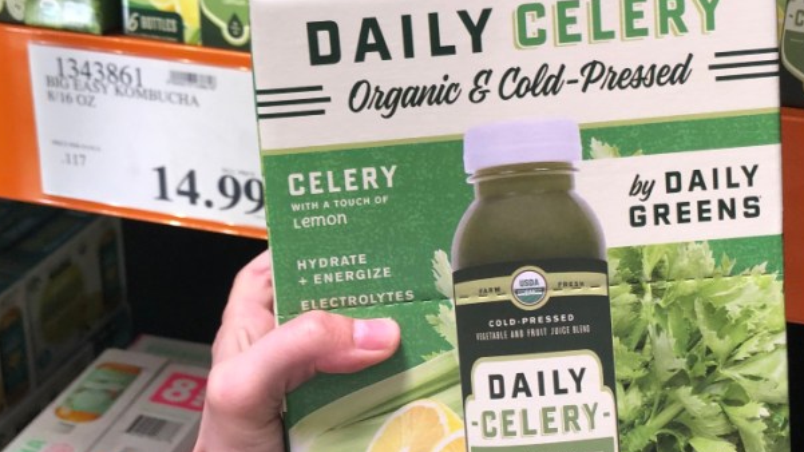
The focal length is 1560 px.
Prompt: Using depth, how far is the green and white packaging seen at (591, 300) from the white price tag seen at (149, 135) (centimetres)? A rough figure will do.
Response: Just about 24cm.

Prompt: In this picture, how far from the camera is the white price tag seen at (149, 135) (centimetres)? A rough figure will do.
Response: 73cm from the camera.

